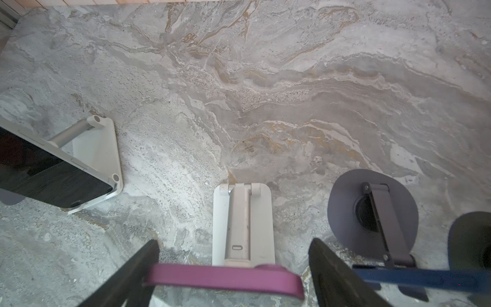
Operator: For someone behind the camera facing the same way, is the blue phone located at x=419, y=279 on their left-hand side?
Robot: No
Operator: Would the purple phone located at x=225, y=278 have to shift left in the image to move horizontally toward the dark-screened phone located at x=40, y=173?
Robot: Yes
Operator: If the blue phone located at x=419, y=279 were pulled directly toward the purple phone located at x=225, y=278, would it move to the right or left in the image?
Robot: Left
Operator: If this picture were projected onto a translucent screen, which side would the gray round-based stand located at x=343, y=210 be on for someone watching from behind it: left or right?
Robot: Left
